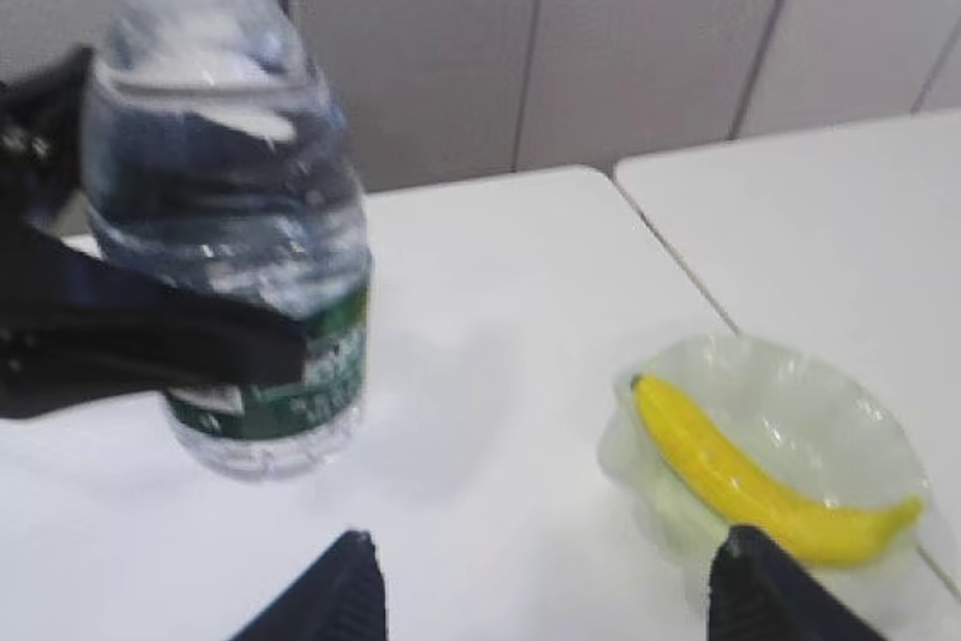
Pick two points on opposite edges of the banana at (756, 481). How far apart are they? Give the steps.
Real size ≈ 16.4 cm
Endpoints: (647, 431), (887, 541)
Apparent size = sqrt((887 - 647)^2 + (541 - 431)^2) = 264 px
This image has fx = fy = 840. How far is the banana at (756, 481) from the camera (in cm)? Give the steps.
Distance from the camera = focal length * real size / apparent size = 840 * 16.4 / 264 = 52.2 cm
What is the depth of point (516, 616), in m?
0.510
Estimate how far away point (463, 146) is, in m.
1.508
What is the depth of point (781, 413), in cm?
62.8
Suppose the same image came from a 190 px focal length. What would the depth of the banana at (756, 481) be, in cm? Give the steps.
Distance from the camera = focal length * real size / apparent size = 190 * 16.4 / 264 = 11.8 cm
